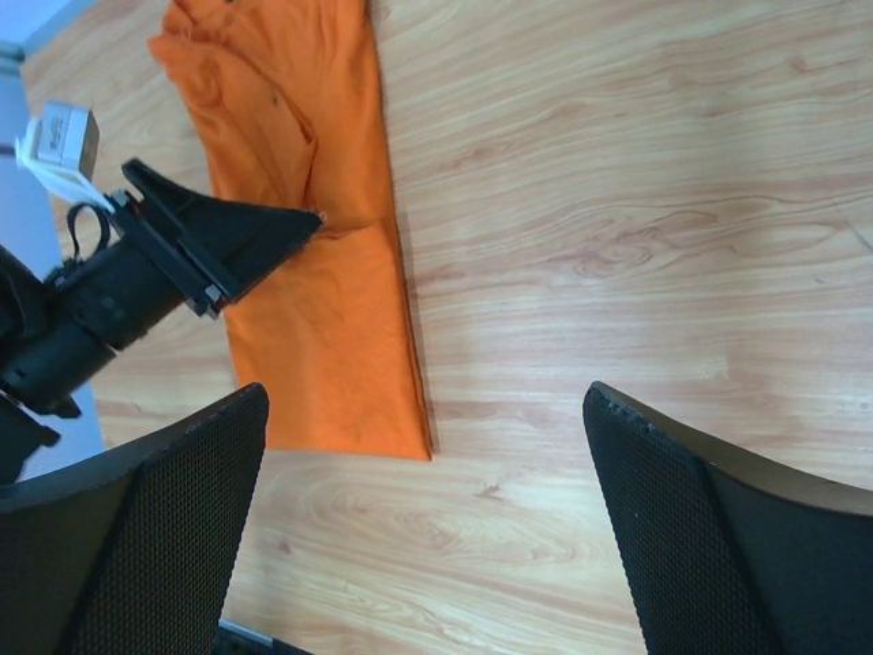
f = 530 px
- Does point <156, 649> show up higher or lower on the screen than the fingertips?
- In the image, point <156, 649> appears lower than the fingertips.
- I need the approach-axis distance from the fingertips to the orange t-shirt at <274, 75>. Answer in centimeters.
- Estimated 33.4cm.
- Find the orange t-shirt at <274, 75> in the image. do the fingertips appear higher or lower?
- In the image, the fingertips appear lower than the orange t-shirt at <274, 75>.
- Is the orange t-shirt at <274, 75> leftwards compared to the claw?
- Yep
